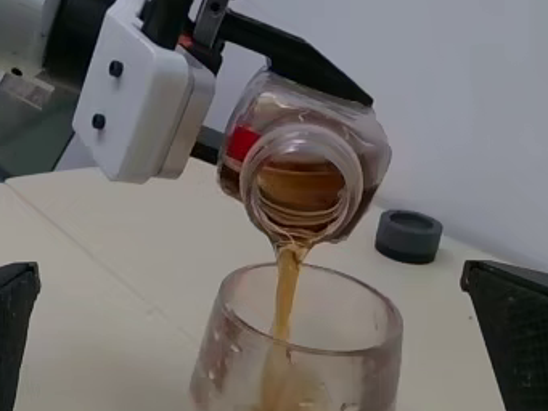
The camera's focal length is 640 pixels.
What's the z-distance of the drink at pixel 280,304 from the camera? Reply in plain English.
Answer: From where the picture was taken, the drink at pixel 280,304 is about 24.5 centimeters away.
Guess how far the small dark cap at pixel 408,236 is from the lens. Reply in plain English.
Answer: The distance from the camera to the small dark cap at pixel 408,236 is 63.7 centimeters.
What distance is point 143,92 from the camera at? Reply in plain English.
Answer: The distance from the camera to point 143,92 is 19.1 centimeters.
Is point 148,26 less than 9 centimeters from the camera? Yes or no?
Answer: No.
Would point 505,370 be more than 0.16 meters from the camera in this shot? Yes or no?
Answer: No.
